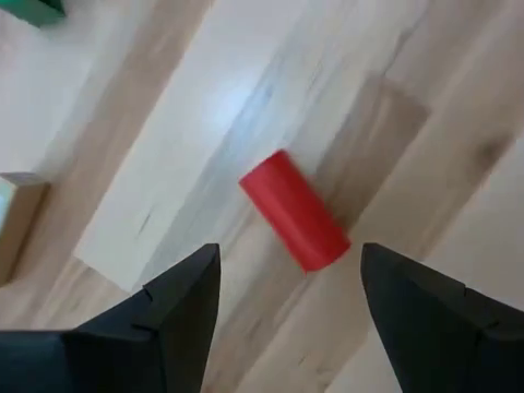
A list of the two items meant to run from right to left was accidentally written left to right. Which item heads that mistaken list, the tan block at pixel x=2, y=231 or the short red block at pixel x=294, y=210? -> The tan block
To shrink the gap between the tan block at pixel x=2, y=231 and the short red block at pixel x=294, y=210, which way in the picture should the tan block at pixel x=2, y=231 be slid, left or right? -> Right
